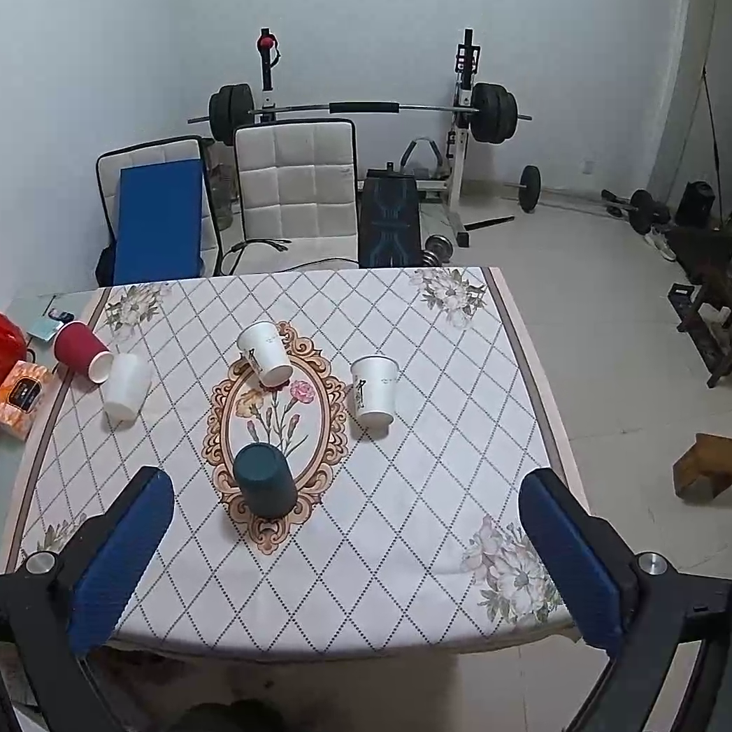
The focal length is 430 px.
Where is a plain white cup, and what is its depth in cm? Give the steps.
Position in the image: (260, 342)
Edge pixels: (252, 325), (277, 386)
Apparent size = √((277 − 252)² + (386 − 325)²) = 66 px
True size ≈ 10.5 cm
Depth = focal length × true size / apparent size = 430 × 10.5 / 66 = 68.4 cm
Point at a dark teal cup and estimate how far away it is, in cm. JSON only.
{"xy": [263, 478], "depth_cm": 47.3}
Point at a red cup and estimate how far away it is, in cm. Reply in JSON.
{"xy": [77, 349], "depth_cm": 66.7}
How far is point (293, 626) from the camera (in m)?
0.445
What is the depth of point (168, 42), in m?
1.620
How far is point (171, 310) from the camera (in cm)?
82.6
